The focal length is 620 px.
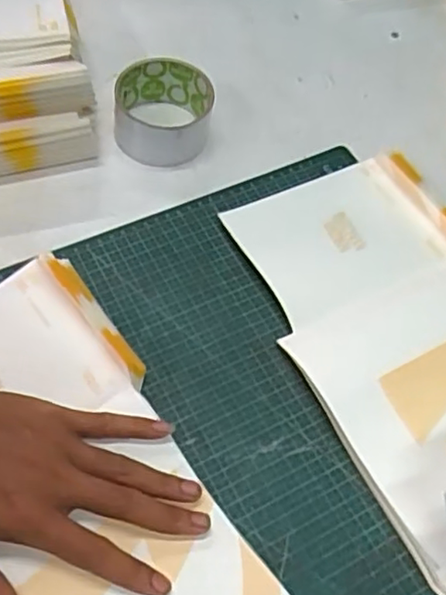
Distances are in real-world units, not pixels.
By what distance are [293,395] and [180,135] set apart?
0.223 metres

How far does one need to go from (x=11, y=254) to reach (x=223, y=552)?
25.5cm

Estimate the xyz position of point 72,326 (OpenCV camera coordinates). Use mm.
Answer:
(-101, 19, 405)

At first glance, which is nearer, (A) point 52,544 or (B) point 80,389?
(A) point 52,544

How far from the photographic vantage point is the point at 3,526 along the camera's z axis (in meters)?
0.321

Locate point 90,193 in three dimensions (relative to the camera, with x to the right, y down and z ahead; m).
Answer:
(-0.109, -0.086, 0.496)

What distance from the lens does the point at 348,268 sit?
48.0 centimetres

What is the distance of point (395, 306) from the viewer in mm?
467

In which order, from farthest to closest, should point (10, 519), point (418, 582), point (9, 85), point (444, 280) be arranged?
point (444, 280)
point (9, 85)
point (418, 582)
point (10, 519)

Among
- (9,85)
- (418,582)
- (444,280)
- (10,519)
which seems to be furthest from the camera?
(444,280)

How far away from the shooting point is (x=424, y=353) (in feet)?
1.448

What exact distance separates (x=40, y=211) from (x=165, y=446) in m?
0.215

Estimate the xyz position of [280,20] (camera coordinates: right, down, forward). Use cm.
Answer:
(5.7, -28.0, 62.3)

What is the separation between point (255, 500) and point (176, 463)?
5.3 cm

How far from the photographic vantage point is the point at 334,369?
431 millimetres

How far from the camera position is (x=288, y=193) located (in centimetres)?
51.3

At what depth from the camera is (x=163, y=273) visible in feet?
1.513

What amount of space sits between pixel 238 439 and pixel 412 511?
10.9cm

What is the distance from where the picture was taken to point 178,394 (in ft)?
1.372

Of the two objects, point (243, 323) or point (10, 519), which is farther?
point (243, 323)

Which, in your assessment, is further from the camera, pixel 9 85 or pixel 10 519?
pixel 9 85

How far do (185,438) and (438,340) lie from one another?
188mm

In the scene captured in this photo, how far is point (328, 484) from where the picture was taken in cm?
40.4
